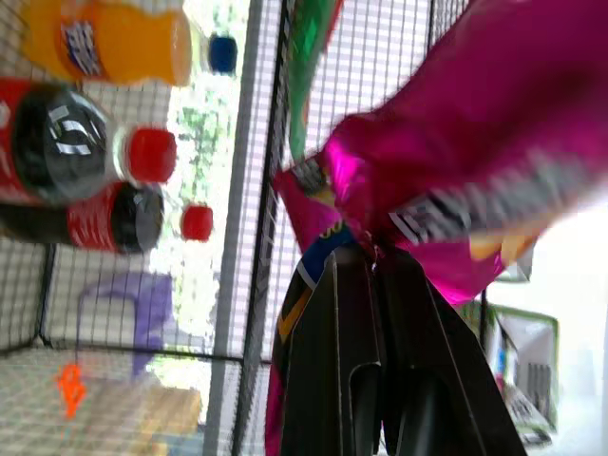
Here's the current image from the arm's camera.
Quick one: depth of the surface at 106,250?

272 mm

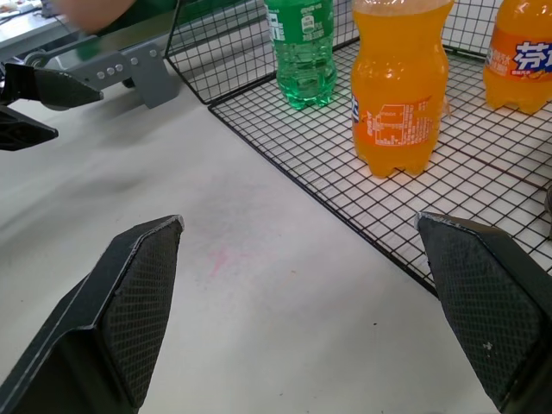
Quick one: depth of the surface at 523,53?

248 mm

